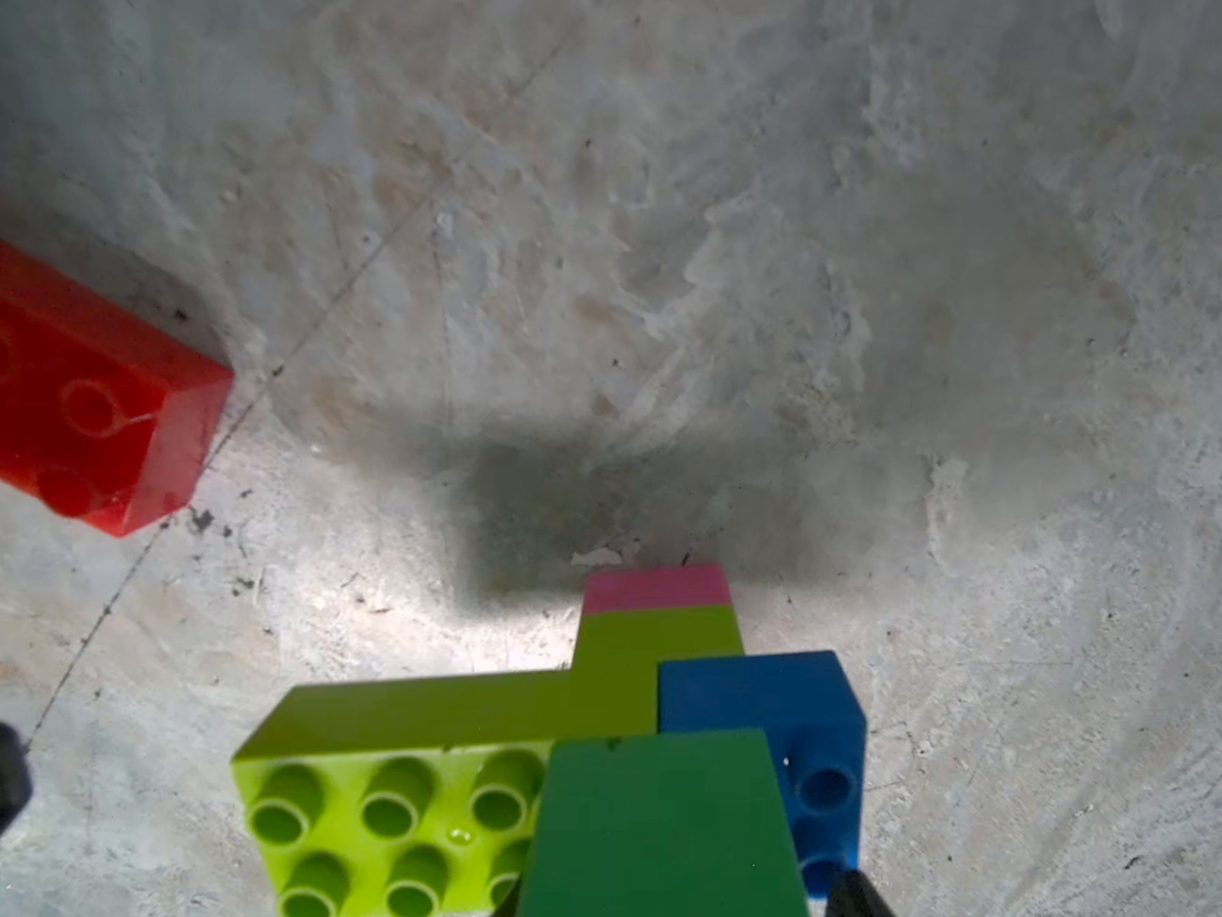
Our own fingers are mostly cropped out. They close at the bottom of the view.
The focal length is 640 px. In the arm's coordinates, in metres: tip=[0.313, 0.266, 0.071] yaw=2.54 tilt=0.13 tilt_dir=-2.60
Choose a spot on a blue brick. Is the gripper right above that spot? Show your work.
Blue brick: pixel (771, 701)
Spot straight below the gripper: (665, 667)
Offset right in the picture ≈ 0.015 m
Offset up in the picture ≈ 0.022 m (as if seen from straight overhead; perspective puts the point's pixel below the landing spot)
Picture right, in the arm's axes = (cos(yaw), sin(yaw)) = (cos(2.54), sin(2.54)) = (-0.824, 0.566)
Picture up, in the arm's axes = (-sin(yaw), cos(yaw)) = (-0.566, -0.824)
Move = offset right × picture right + offset up × picture up = 0.015 × (-0.824, 0.566) + 0.022 × (-0.566, -0.824) = (-0.025, -0.010) m
New position = tip + move = (0.313, 0.266) + (-0.025, -0.010) = (0.288, 0.256) m
Distance to move = √((-0.025)² + (-0.010)²) = 0.027 m
Lined up (within 0.02 m)? 0.027 ≥ 0.02, so no
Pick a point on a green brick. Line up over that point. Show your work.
Green brick: pixel (667, 866)
Spot straight below the gripper: (665, 667)
Offset right in the picture ≈ -0.003 m
Offset up in the picture ≈ 0.024 m (as if seen from straight overhead; perspective puts the point's pixel below the landing spot)
Picture right, in the arm's axes = (cos(yaw), sin(yaw)) = (cos(2.54), sin(2.54)) = (-0.824, 0.566)
Picture up, in the arm's axes = (-sin(yaw), cos(yaw)) = (-0.566, -0.824)
Move = offset right × picture right + offset up × picture up = -0.003 × (-0.824, 0.566) + 0.024 × (-0.566, -0.824) = (-0.011, -0.021) m
New position = tip + move = (0.313, 0.266) + (-0.011, -0.021) = (0.302, 0.245) m
Distance to move = √((-0.011)² + (-0.021)²) = 0.024 m
Lined up before the move (within 0.02 m)? 0.024 ≥ 0.02, so no
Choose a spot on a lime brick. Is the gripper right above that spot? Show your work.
Lime brick: pixel (389, 829)
Spot straight below the gripper: (665, 667)
Offset right in the picture ≈ -0.045 m
Offset up in the picture ≈ 0.007 m (as if seen from straight overhead; perspective puts the point's pixel below the landing spot)
Picture right, in the arm's axes = (cos(yaw), sin(yaw)) = (cos(2.54), sin(2.54)) = (-0.824, 0.566)
Picture up, in the arm's axes = (-sin(yaw), cos(yaw)) = (-0.566, -0.824)
Move = offset right × picture right + offset up × picture up = -0.045 × (-0.824, 0.566) + 0.007 × (-0.566, -0.824) = (0.033, -0.031) m
New position = tip + move = (0.313, 0.266) + (0.033, -0.031) = (0.346, 0.235) m
Distance to move = √(0.033² + (-0.031)²) = 0.045 m
Lined up (within 0.02 m)? 0.045 ≥ 0.02, so no
